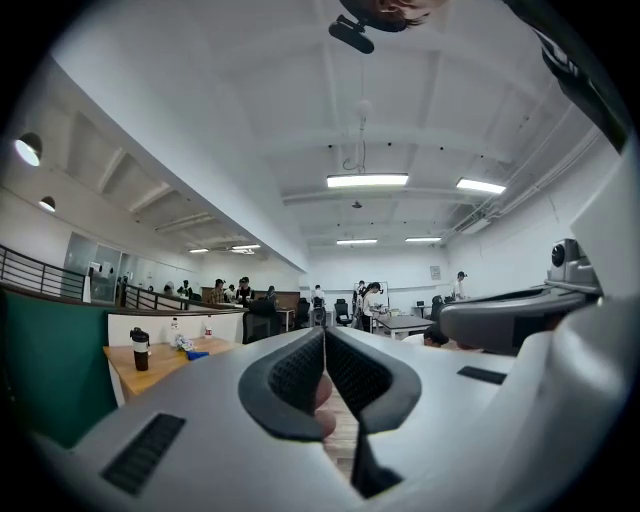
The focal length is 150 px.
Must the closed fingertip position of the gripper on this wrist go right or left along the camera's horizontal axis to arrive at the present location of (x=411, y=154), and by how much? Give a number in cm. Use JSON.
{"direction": "right", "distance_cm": 165.6}

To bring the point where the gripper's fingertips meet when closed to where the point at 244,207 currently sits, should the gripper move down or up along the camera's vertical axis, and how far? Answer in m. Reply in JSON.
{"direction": "up", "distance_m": 0.746}

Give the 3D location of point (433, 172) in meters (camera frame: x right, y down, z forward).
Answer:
(2.375, -1.731, 2.475)

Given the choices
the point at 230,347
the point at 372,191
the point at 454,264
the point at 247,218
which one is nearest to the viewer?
the point at 230,347

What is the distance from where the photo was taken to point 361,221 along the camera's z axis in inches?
169.06

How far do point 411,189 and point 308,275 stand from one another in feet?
13.568

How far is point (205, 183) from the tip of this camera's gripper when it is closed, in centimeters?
187.2

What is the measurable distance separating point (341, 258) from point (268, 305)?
404.9cm

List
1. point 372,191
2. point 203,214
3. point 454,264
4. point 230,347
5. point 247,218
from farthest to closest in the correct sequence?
1. point 454,264
2. point 203,214
3. point 372,191
4. point 247,218
5. point 230,347

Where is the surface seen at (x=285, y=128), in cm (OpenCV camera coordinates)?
(-52.2, -193.2, 186.7)

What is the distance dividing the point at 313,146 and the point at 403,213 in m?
3.020

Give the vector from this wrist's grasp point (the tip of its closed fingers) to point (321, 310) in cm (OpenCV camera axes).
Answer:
(4.3, 163.8, 431.6)

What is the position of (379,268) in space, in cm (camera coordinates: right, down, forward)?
(215.2, 48.4, 520.8)

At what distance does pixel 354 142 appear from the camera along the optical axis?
2.090 m

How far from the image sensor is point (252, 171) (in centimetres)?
213.6

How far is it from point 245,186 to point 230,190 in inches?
14.65

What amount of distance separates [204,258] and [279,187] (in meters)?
4.824

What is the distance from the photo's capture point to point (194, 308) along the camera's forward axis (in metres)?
2.220

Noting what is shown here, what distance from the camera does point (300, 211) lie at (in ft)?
12.584

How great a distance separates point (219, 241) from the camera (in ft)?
16.403

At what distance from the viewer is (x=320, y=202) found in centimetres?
331.9

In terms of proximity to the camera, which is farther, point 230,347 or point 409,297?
point 409,297

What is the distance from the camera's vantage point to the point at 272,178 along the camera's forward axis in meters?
2.799

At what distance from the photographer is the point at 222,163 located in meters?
1.492

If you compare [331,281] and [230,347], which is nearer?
[230,347]

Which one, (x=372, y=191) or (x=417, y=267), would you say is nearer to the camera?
(x=372, y=191)

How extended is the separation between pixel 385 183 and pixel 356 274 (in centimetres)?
373.4
